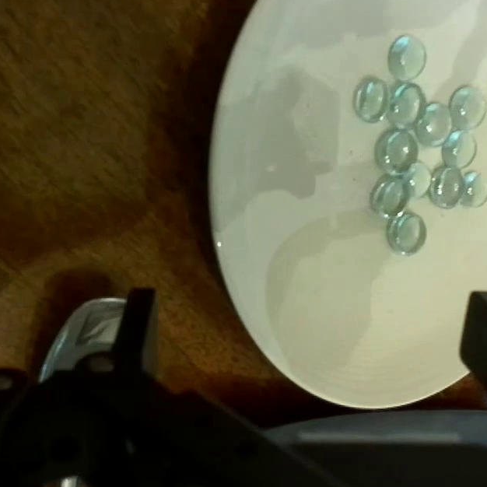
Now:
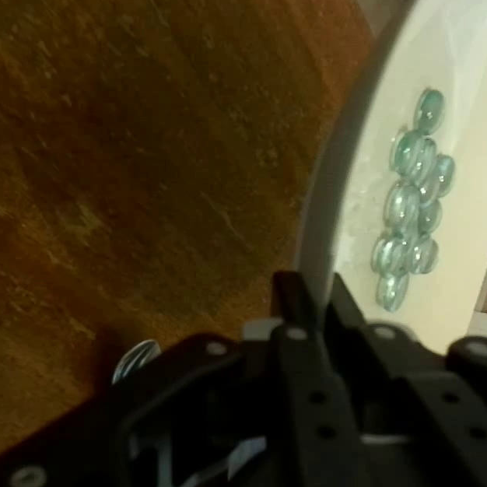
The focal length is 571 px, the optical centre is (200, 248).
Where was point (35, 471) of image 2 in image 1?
on the gripper
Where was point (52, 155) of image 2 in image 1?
out of view
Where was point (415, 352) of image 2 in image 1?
on the gripper
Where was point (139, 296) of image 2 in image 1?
[106, 239]
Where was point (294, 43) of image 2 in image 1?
out of view
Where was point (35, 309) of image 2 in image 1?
out of view
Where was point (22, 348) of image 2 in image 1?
out of view
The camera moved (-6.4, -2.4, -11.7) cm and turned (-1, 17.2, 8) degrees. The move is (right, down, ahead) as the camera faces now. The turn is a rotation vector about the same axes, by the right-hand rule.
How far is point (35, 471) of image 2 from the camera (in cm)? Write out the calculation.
Same point in image 1: it moves with the camera, so can't triangulate
Depth ≈ 8.6 cm
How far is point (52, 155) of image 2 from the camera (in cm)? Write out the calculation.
Same point in image 1: out of view, so can't triangulate
Depth ≈ 26.3 cm
